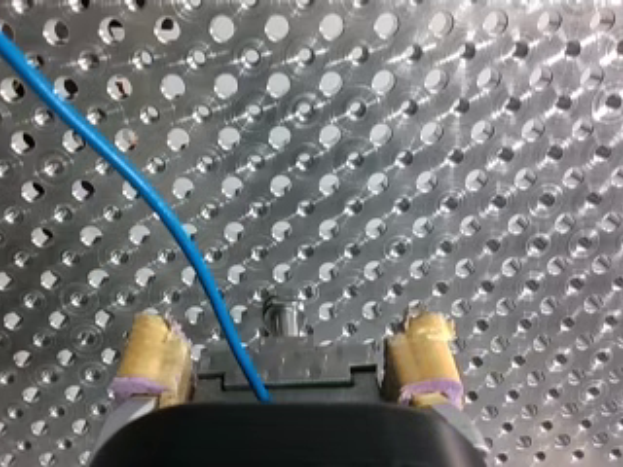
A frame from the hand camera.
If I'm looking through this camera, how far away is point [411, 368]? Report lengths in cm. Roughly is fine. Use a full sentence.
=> Point [411, 368] sits 12 centimeters from the camera.
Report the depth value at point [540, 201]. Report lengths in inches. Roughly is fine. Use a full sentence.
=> The distance between the lens and point [540, 201] is 10 inches.
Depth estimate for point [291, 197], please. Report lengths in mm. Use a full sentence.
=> The range from the camera to point [291, 197] is 242 millimeters.
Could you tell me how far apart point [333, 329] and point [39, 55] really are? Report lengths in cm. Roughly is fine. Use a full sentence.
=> Point [333, 329] and point [39, 55] sit about 16 centimeters from each other.
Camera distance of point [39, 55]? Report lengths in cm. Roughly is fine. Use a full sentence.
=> Point [39, 55] sits 21 centimeters from the camera.
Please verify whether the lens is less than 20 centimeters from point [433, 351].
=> yes
